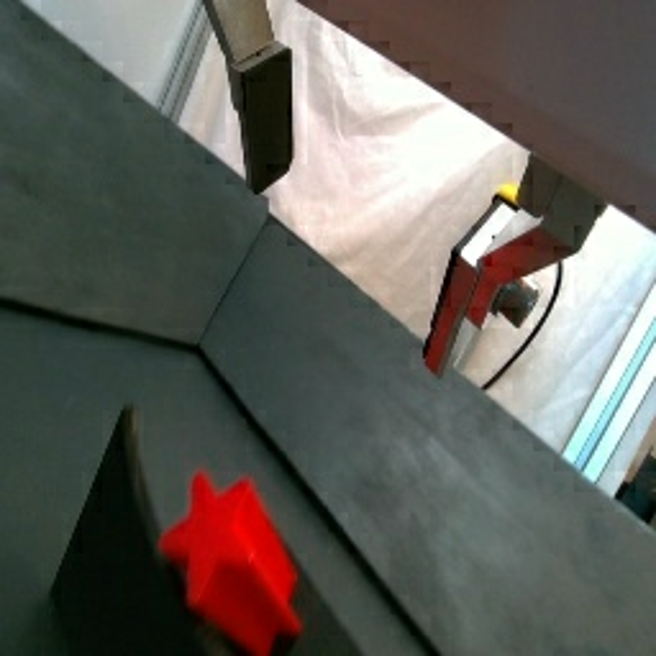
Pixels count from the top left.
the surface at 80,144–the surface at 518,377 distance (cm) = 52.9
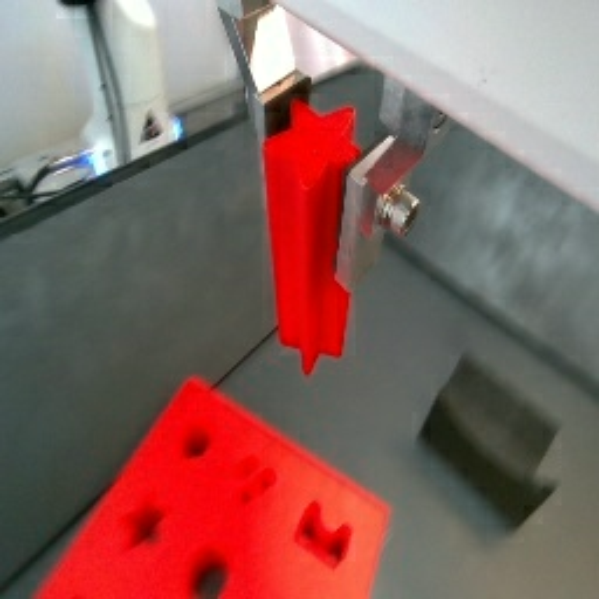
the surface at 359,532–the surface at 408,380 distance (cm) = 20.0
